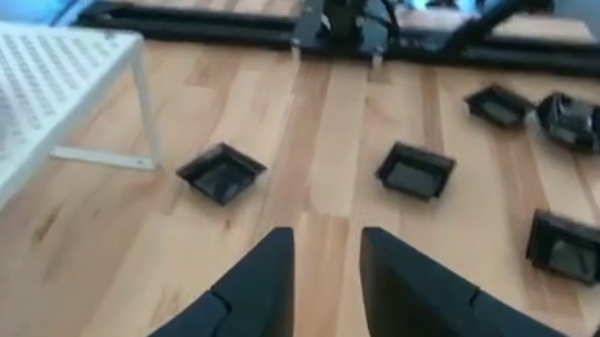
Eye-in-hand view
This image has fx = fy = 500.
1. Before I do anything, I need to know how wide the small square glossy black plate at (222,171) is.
54 millimeters
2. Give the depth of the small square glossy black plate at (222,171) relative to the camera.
472 millimeters
